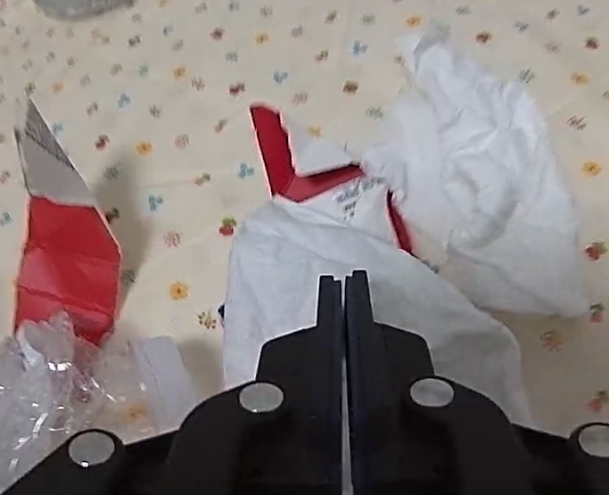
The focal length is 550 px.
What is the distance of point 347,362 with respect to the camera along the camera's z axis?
9.8 cm

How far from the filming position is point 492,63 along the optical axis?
0.769 feet

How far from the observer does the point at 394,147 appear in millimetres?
206

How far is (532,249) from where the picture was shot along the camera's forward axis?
0.173m

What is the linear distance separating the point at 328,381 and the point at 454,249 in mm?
100

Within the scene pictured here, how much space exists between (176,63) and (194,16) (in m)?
0.041

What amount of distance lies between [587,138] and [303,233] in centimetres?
13.2

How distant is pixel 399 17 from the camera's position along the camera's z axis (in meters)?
0.263

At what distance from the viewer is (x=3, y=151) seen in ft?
0.889

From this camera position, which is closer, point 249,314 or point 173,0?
point 249,314

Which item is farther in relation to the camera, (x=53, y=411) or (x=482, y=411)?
(x=53, y=411)

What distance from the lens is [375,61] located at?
24.9 cm

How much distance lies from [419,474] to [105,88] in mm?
267

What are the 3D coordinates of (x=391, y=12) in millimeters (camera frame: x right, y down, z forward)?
(46, -122, 266)

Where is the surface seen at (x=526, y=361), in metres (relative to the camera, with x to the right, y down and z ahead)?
(0.072, 0.040, 0.169)

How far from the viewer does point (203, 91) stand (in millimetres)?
261

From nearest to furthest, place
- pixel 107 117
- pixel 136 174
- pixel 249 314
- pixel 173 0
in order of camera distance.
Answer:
pixel 249 314 → pixel 136 174 → pixel 107 117 → pixel 173 0

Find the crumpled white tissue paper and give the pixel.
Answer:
(423, 324)
